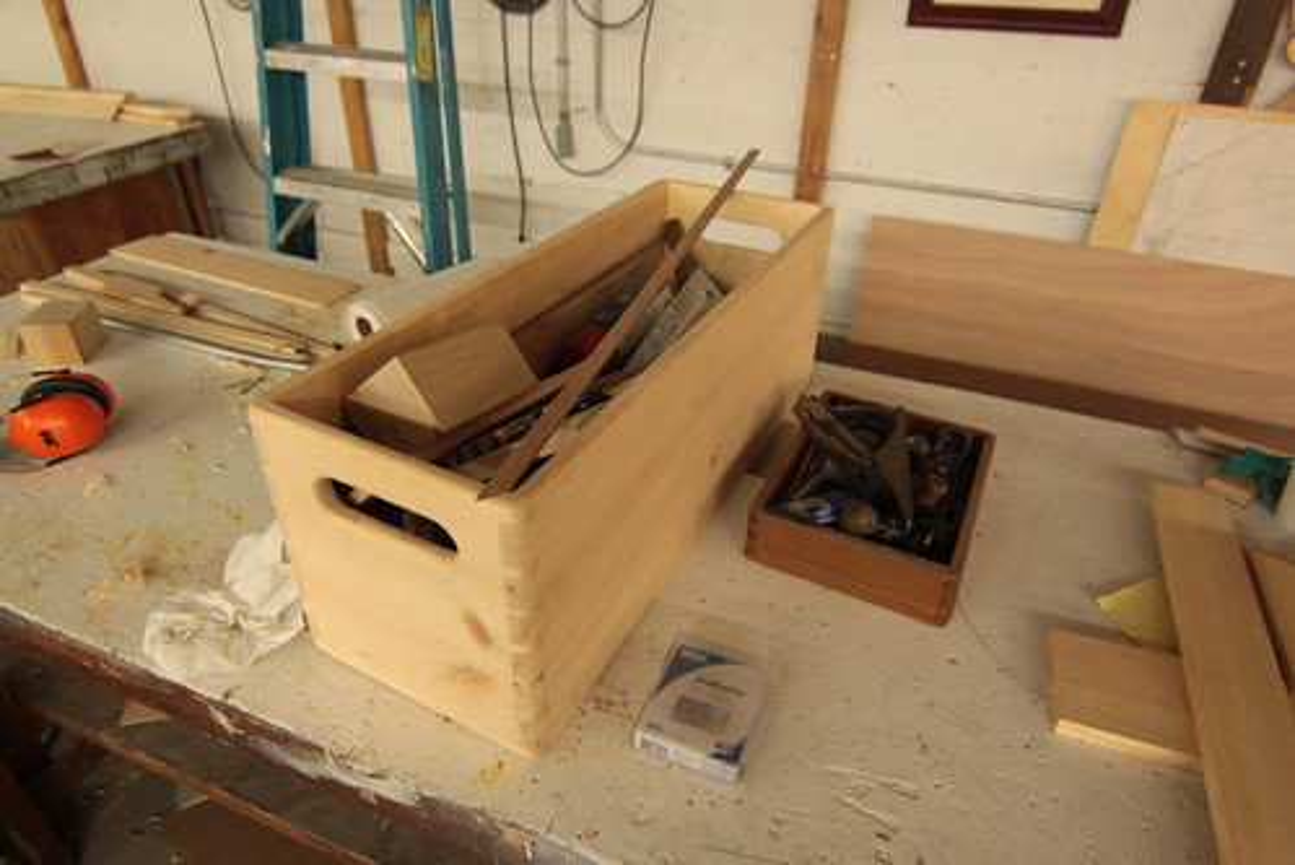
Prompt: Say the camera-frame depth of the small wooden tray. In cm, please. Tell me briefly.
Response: Roughly 82.9 cm from the viewpoint.

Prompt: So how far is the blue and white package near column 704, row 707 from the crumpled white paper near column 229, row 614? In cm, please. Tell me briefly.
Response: ~41.4 cm

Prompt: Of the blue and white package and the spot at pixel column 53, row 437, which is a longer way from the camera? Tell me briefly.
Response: The spot at pixel column 53, row 437 is deeper.

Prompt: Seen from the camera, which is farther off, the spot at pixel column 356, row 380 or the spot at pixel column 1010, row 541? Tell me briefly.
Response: The spot at pixel column 1010, row 541 sits farther back.

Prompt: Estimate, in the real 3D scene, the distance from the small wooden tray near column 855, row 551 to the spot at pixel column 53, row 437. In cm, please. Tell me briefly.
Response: 81.7 cm

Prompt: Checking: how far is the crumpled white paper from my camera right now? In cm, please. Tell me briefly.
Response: It's roughly 81.5 cm from the lens.

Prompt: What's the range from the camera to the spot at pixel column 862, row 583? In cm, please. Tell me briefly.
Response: It's roughly 84.6 cm from the lens.

